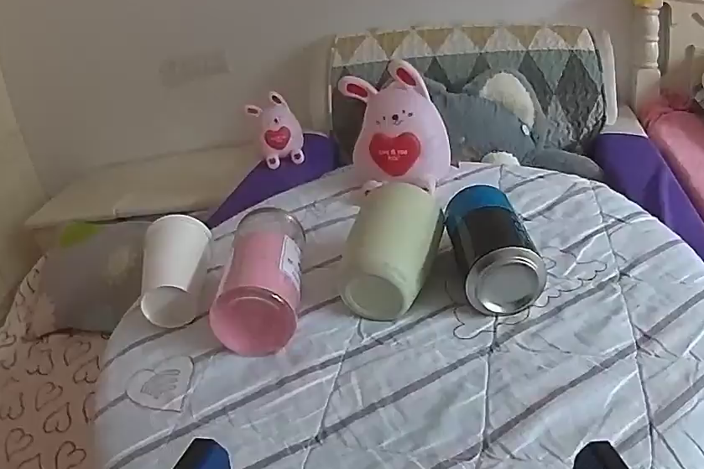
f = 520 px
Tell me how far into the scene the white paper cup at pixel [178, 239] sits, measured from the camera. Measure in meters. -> roughly 0.450 meters
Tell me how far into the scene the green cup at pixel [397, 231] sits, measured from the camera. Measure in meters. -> roughly 0.412 meters
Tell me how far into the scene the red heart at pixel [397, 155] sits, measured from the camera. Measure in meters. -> roughly 0.562 meters
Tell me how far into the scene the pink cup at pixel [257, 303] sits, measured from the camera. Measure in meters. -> roughly 0.375 meters
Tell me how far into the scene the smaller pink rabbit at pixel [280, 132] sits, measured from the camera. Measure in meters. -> roughly 1.078 meters
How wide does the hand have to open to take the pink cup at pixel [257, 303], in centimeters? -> roughly 6.1 centimeters
